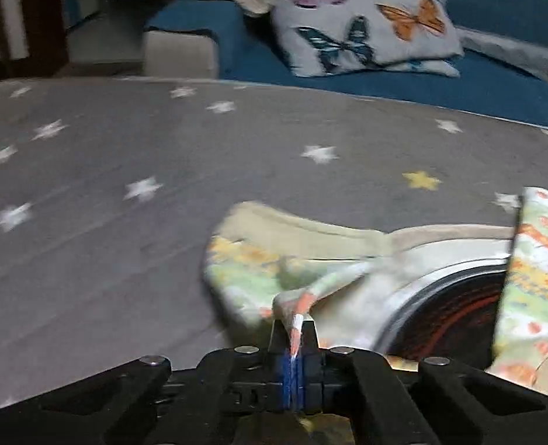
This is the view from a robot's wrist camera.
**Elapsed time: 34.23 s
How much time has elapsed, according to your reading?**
The elapsed time is 34.23 s.

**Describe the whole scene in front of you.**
A light-coloured piece of fabric with a colourful pattern lies on a grey surface printed with white stars and one yellowish star, and a dark round shape edged in white shows on the right. Black gripper fingers reach in from the bottom, with part of the cloth bunched up between them. In the background there is something blue and a pale cushion-like item decorated with butterflies.

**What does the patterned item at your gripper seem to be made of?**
It seems to be made of soft fabric.

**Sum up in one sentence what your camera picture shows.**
A black gripper is at a crumpled, colourfully patterned cloth lying on a grey surface with a star print.

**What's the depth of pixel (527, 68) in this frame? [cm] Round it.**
approx. 150 centimetres

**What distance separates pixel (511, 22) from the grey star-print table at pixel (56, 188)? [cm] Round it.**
approx. 177 centimetres

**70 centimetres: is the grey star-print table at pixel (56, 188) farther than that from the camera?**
no

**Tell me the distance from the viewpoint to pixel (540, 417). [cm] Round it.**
approx. 6 centimetres

